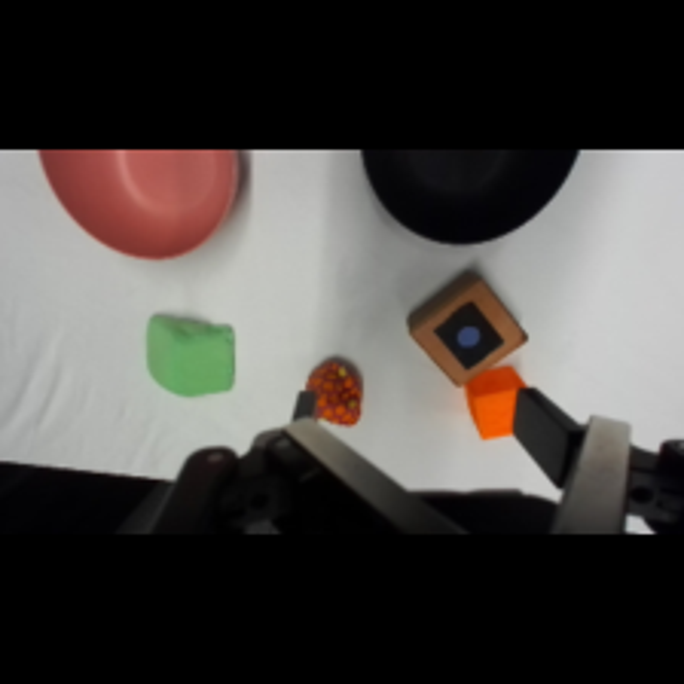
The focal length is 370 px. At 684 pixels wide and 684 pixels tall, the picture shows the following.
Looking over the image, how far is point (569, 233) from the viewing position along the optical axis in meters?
0.38

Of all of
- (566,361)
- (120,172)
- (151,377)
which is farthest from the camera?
(151,377)

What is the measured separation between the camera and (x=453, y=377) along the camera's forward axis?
40.4 centimetres

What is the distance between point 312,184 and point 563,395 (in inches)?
14.86

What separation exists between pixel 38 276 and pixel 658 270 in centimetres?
68.6

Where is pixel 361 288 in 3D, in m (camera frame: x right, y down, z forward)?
(0.021, -0.065, 0.413)

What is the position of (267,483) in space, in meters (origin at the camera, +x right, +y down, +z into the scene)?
(-0.020, 0.037, 0.099)

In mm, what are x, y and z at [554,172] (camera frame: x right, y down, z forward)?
(182, -150, 318)

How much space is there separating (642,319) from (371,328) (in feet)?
0.98

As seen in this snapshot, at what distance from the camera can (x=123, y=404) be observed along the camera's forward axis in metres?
0.49

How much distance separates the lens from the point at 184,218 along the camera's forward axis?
15.30 inches

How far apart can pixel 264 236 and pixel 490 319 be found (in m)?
0.25

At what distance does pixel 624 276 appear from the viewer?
1.279ft

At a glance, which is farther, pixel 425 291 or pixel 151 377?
pixel 151 377

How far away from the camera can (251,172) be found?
376 millimetres

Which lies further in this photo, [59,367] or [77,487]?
[77,487]

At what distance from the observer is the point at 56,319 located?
0.45 metres

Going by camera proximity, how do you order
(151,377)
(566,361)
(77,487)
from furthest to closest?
(77,487), (151,377), (566,361)

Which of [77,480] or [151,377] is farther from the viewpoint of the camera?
[77,480]

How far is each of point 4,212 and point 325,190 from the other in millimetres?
355

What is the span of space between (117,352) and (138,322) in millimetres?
54

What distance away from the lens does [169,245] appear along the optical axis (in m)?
0.36

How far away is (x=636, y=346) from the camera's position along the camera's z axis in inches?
16.39
